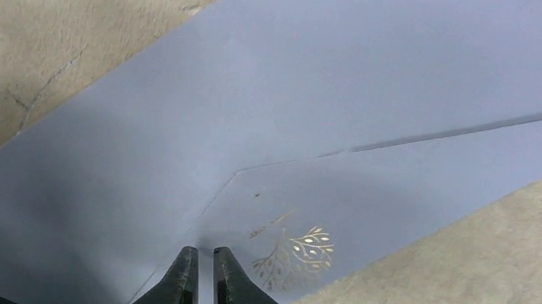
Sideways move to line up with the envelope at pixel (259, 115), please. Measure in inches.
right by 0.7 inches

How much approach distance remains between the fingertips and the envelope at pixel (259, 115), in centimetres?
approx. 4.3 centimetres

